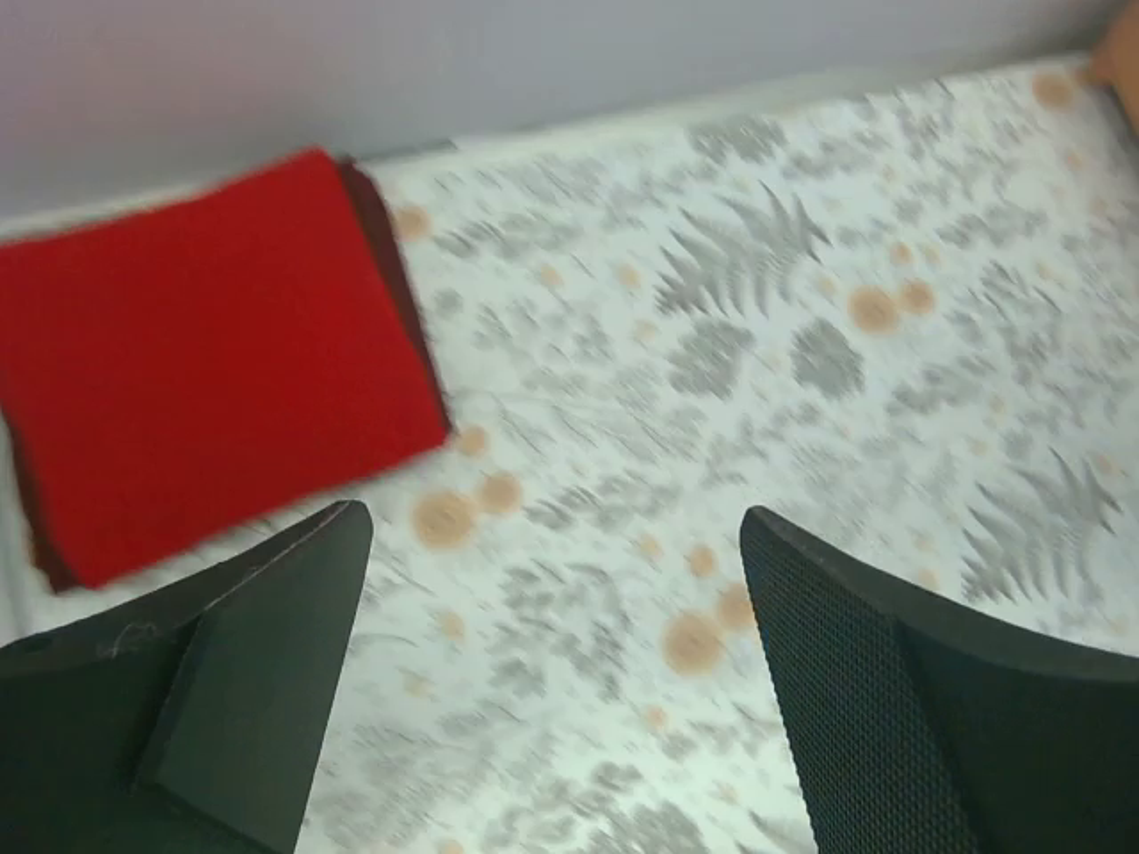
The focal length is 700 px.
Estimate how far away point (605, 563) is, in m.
0.46
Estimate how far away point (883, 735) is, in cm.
8.3
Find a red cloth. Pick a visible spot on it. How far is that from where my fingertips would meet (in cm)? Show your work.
Where the fingertips would meet: pixel (549, 517), depth ≈ 14.9 cm
Red cloth: pixel (210, 365), depth ≈ 42.4 cm
Ahead = object depth − fingertip depth = 42.4 − 14.9 = 27.5 cm
Right of the fingertips ≈ -20.9 cm
Down from the fingertips ≈ -5.9 cm
Distance = √(ahead² + right² + down²) = √(27.5² + (-20.9)² + (-5.9)²) = 35.0 cm
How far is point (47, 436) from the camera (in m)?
0.41
